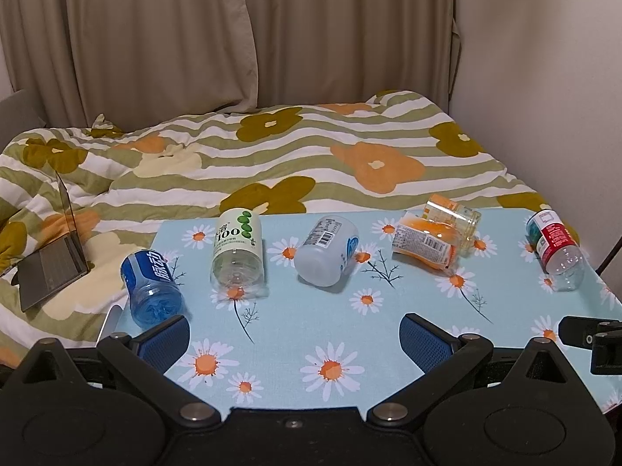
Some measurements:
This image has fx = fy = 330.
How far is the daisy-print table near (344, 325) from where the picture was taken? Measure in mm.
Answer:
Depth: 348 mm.
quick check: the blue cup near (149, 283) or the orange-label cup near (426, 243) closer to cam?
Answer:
The blue cup, by the look of it.
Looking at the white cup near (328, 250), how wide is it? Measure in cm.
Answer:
Something like 5.7 cm.
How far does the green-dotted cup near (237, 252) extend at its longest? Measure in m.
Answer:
Around 0.099 m, longest side.
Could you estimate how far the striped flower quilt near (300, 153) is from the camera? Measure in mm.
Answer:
Roughly 937 mm.
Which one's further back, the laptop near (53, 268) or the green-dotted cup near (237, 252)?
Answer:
That's the laptop.
